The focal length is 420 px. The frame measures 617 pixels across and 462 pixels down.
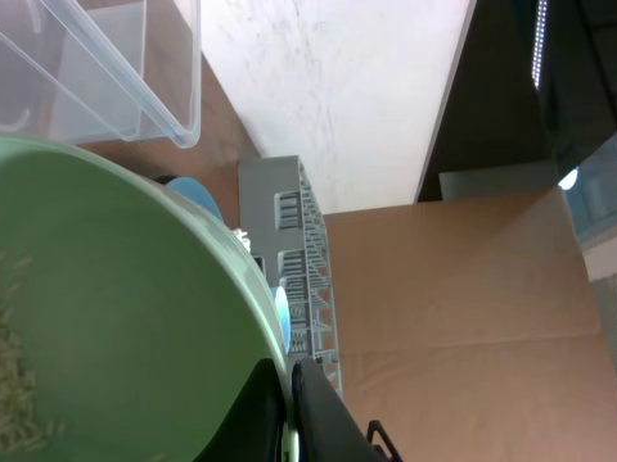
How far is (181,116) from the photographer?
0.744ft

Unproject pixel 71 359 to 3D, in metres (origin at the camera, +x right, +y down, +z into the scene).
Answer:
(-0.069, 0.038, 0.117)

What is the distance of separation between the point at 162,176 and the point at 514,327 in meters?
1.035

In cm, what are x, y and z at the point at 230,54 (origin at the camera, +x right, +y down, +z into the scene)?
(-10.9, -24.6, 57.4)

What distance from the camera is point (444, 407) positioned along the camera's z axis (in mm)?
1089

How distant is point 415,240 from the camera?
122.6 centimetres

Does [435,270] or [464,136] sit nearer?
[464,136]

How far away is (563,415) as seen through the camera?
1.043 metres

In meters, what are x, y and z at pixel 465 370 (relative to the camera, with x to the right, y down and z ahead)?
(0.410, 0.364, 1.106)

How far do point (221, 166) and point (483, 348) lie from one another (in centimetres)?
87.8

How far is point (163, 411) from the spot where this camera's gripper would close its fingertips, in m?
0.047

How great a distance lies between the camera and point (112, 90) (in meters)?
0.167

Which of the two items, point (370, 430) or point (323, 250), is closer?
point (370, 430)

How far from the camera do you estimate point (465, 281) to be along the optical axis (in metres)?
1.171

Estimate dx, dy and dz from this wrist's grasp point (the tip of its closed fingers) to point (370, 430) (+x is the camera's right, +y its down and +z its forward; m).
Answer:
(0.098, 0.264, 0.529)

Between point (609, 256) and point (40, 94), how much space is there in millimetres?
2875

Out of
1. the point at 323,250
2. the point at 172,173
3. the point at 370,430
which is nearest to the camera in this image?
the point at 172,173

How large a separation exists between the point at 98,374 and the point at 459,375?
113.6 centimetres

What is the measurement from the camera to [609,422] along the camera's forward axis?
1.023 m

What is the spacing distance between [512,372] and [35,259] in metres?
1.199

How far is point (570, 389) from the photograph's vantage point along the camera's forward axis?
105.6cm

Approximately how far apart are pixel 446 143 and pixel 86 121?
881 millimetres

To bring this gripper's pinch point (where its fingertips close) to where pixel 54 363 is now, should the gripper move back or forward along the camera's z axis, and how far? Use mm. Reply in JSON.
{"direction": "forward", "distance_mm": 22}

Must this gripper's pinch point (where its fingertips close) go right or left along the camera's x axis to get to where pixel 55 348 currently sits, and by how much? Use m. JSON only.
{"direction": "left", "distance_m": 0.067}

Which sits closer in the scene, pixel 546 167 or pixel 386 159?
pixel 386 159

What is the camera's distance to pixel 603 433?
1.019 meters

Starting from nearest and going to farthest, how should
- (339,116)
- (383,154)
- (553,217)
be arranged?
(339,116)
(383,154)
(553,217)
